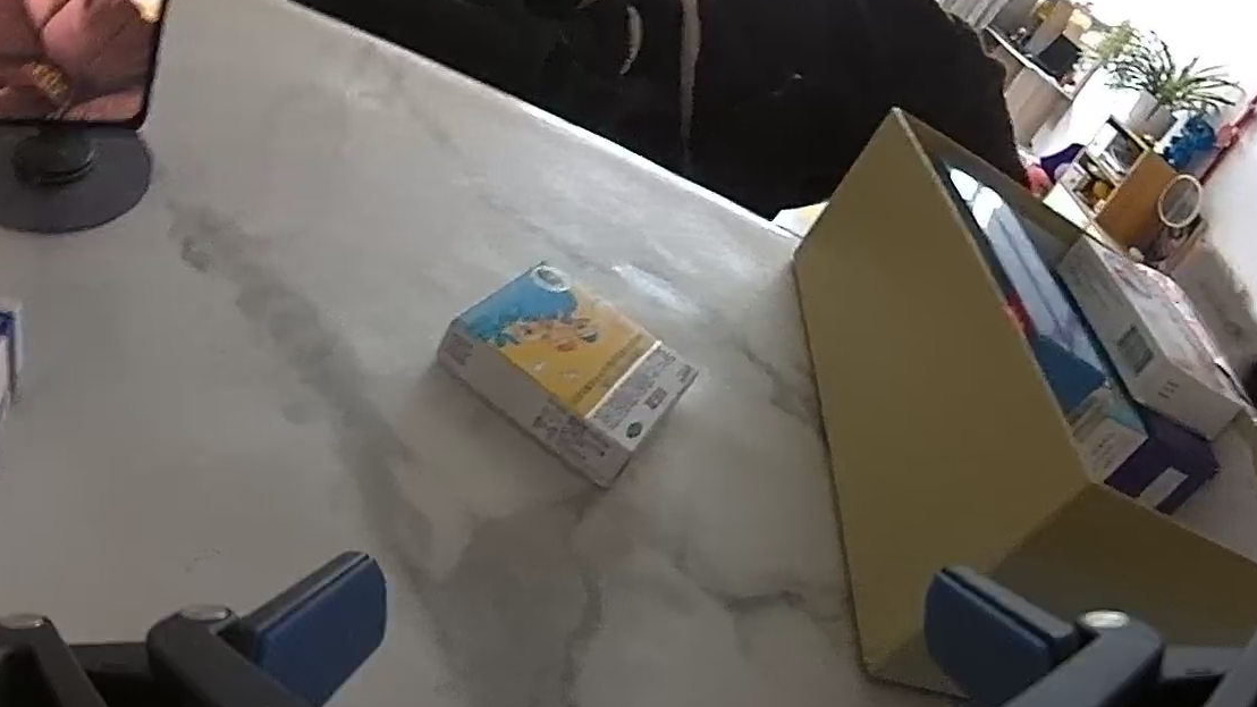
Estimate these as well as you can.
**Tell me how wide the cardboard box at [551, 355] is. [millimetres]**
About 78 mm

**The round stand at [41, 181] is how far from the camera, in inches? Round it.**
About 10 in

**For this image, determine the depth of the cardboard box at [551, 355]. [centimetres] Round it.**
About 30 cm

